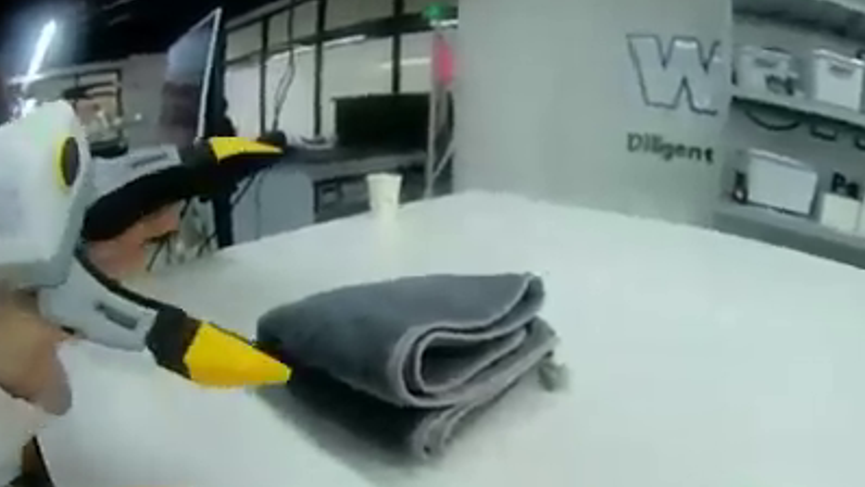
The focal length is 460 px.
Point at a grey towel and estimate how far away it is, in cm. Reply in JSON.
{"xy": [414, 353], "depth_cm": 25.3}
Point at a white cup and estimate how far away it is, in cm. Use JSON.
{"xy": [385, 188], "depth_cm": 88.5}
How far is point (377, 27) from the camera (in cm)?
363.2
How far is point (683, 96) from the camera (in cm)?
226.2
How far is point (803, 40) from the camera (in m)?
1.700
